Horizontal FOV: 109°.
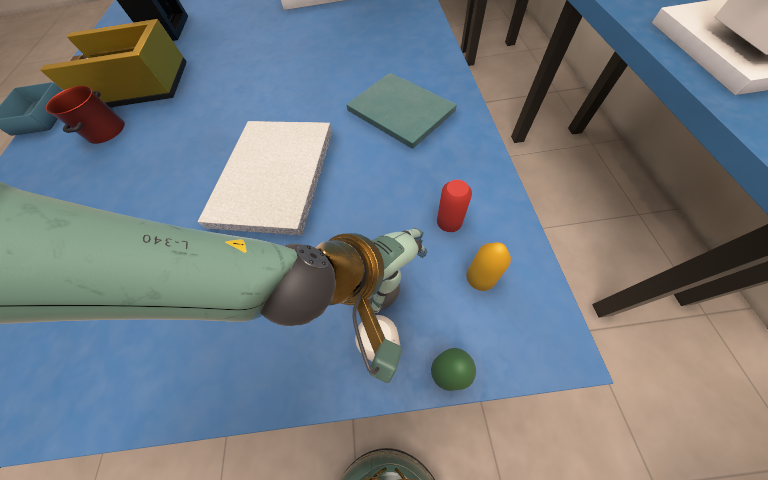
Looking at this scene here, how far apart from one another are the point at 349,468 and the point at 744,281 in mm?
1483

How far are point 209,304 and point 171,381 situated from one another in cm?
49.4

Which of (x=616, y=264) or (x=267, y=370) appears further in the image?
(x=616, y=264)

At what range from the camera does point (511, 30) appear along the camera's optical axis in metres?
2.06

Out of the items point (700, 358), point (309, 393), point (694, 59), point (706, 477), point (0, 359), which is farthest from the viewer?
point (700, 358)

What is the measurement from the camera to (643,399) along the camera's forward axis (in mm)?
1040

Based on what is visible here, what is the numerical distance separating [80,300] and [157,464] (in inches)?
58.17

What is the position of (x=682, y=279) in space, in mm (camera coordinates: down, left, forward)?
(116, -877, 818)

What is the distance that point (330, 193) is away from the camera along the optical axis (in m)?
0.65

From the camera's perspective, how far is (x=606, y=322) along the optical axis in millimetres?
1174

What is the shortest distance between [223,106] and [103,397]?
0.76 meters

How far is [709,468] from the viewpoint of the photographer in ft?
3.07

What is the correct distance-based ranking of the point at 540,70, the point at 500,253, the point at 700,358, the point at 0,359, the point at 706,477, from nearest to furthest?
the point at 500,253 → the point at 0,359 → the point at 706,477 → the point at 700,358 → the point at 540,70

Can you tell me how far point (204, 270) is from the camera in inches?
5.29

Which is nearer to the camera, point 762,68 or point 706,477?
point 762,68

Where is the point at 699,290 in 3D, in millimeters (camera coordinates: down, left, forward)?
(200, -1247, 1099)

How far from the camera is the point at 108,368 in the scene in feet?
1.65

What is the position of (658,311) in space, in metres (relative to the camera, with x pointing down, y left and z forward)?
(0.303, -1.163, 1.178)

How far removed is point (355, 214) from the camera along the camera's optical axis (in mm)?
617

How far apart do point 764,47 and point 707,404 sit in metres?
1.15

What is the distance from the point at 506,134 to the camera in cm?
172.2

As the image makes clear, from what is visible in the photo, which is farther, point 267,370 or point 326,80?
point 326,80

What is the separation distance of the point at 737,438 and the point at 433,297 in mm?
1355
